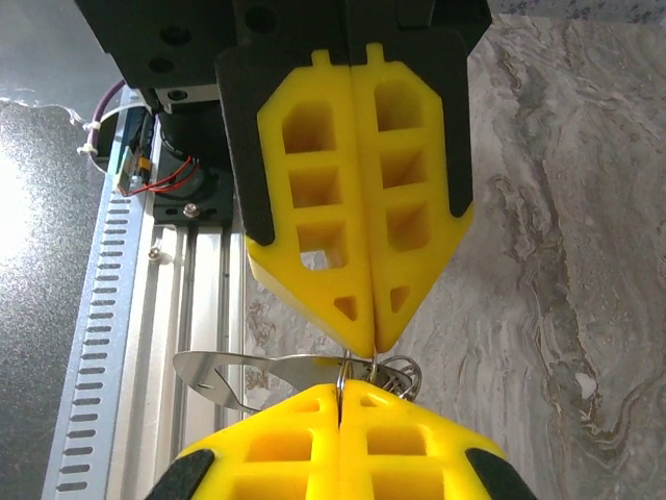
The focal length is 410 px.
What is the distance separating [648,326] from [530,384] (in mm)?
146

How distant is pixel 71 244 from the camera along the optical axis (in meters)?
0.350

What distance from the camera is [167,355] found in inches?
12.50

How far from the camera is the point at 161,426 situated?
294mm

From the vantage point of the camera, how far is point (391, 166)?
8.8cm

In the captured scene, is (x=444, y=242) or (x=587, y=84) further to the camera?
(x=587, y=84)

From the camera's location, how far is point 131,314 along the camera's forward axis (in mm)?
329

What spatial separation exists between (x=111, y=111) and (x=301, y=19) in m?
0.415

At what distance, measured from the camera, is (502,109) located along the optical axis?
498mm

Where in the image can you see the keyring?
(401, 375)

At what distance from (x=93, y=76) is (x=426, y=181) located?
0.480m

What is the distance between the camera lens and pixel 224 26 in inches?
3.53

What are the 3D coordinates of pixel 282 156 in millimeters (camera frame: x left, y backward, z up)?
(10, -79, 18)

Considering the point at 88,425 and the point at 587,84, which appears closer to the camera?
the point at 88,425

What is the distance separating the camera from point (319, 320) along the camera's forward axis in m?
0.088

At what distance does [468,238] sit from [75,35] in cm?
49.2

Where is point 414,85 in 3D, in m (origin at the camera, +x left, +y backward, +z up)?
(-0.016, -0.083, 0.034)

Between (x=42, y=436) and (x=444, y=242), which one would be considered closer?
(x=444, y=242)
